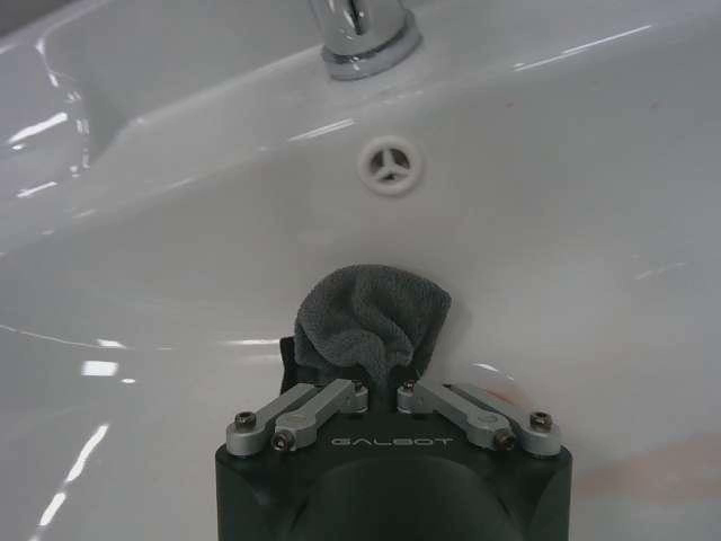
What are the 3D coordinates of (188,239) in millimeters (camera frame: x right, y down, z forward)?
(-91, -19, 240)

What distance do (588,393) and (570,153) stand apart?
4.39 inches

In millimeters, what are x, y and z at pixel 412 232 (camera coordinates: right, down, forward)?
(29, -21, 221)

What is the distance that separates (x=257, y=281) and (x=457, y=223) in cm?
11.6

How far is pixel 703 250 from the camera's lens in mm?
194

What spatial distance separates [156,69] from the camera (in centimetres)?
27.2

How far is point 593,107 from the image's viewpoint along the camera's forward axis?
0.583 feet

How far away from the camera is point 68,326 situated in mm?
270

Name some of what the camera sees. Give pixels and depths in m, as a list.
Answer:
- grey towel (372, 321): 0.201 m

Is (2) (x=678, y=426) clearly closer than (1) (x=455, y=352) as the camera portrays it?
Yes

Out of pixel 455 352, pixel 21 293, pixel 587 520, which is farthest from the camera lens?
pixel 21 293

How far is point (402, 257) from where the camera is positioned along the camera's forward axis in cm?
23.0

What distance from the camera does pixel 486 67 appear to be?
183mm

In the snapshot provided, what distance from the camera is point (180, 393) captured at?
266mm

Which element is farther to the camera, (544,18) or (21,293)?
(21,293)

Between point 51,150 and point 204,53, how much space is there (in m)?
0.12

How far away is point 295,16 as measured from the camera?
0.807 ft

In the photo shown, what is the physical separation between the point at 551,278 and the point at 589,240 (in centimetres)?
2.5
